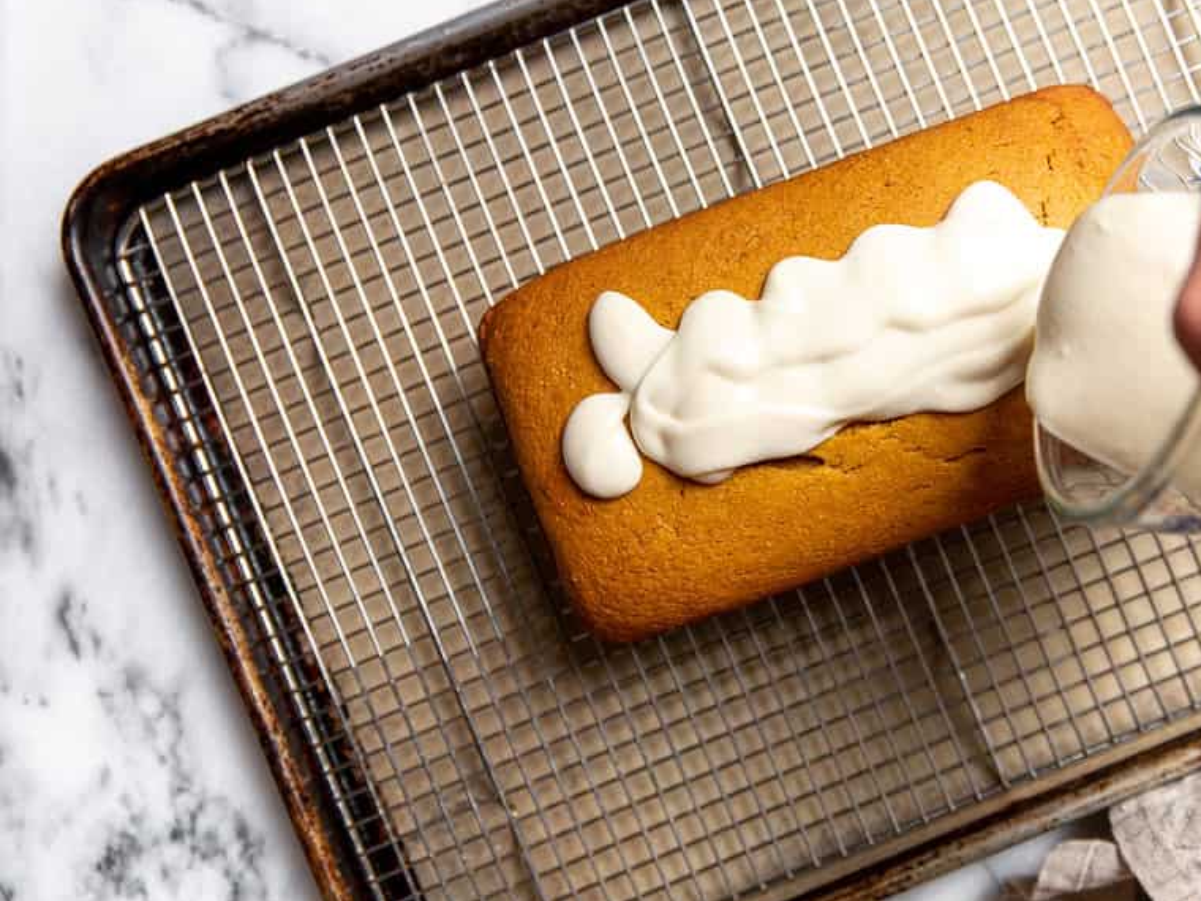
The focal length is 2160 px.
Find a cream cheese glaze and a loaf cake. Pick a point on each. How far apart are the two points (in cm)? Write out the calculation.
Cream cheese glaze: at (817, 346), depth ≈ 67.0 cm
Loaf cake: at (839, 476), depth ≈ 68.6 cm
Offset in the image plane ≈ 4.1 cm
Depth offset = 68.6 − 67.0 = 1.6 cm
Total distance = √(offset in the image plane² + depth offset²) = √(4.1² + 1.6²) = 4.4 cm
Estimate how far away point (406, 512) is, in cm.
75.8
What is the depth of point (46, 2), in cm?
78.9
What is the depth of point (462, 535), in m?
0.756
